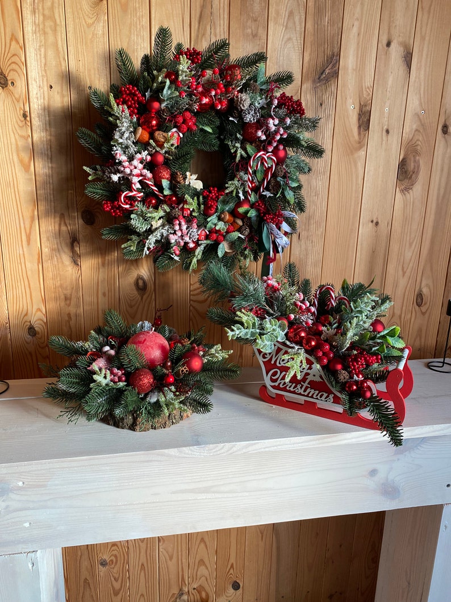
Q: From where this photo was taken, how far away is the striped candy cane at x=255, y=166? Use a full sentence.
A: Relative to the camera, the striped candy cane at x=255, y=166 sits at a depth of 1151 mm.
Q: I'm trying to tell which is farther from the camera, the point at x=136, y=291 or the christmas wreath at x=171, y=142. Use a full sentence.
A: Measured from the camera, the farther of the point at x=136, y=291 and the christmas wreath at x=171, y=142 is the point at x=136, y=291.
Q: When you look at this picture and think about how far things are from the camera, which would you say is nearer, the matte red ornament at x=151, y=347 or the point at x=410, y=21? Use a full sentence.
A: From the camera's viewpoint, the closer of the matte red ornament at x=151, y=347 and the point at x=410, y=21 is the matte red ornament at x=151, y=347.
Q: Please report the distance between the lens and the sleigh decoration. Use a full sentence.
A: The sleigh decoration is at a depth of 1094 mm.
